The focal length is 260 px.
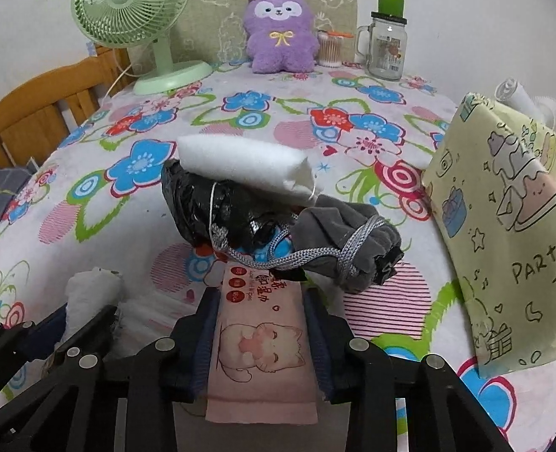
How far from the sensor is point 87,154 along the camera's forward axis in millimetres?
267

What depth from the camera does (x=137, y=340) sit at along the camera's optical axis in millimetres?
123

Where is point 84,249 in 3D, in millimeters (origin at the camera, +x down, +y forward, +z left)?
(19, 167, 156)

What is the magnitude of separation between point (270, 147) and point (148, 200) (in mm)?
138

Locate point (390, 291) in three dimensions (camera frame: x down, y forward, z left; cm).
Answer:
(3.9, 14.4, -6.9)

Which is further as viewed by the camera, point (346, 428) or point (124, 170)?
point (124, 170)

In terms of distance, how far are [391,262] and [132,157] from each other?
0.27 metres

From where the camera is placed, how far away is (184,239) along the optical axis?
17.3 centimetres

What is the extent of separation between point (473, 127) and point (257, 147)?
13.1cm

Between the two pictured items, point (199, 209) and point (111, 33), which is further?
point (111, 33)

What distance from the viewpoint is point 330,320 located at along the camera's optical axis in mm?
93

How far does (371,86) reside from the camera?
1.277ft

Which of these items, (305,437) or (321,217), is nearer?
(305,437)

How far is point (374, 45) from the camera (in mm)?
388

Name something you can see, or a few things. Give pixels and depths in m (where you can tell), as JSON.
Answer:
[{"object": "plush toy", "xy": [279, 37], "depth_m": 0.384}, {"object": "pouch", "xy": [348, 244], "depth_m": 0.127}, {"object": "bag", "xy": [516, 227]}, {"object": "jar", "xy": [387, 46], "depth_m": 0.376}]

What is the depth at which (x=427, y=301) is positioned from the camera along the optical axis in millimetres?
138

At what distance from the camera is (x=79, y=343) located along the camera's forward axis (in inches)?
3.52

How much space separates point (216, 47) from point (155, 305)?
59.5 centimetres
